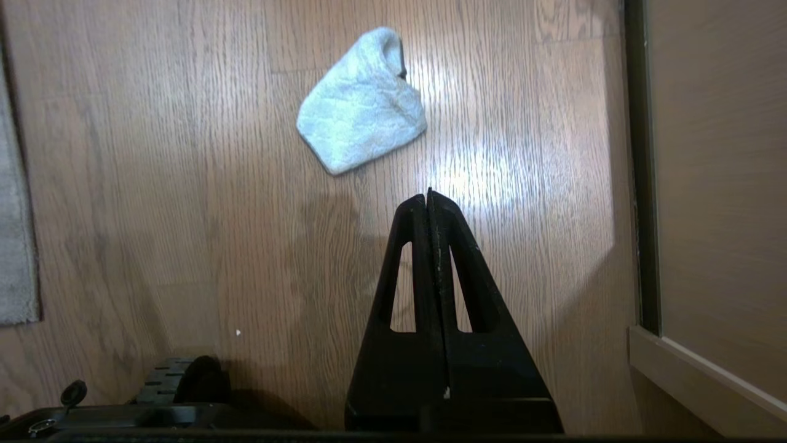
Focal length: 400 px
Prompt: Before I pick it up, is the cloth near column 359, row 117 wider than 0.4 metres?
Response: No

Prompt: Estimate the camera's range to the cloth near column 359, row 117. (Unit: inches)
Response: 20.9 inches

